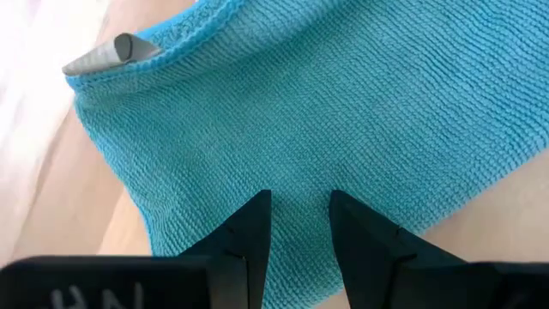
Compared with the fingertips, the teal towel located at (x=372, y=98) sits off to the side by twenty-eight millimetres right.
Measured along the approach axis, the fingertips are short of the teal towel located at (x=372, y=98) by fourteen millimetres.
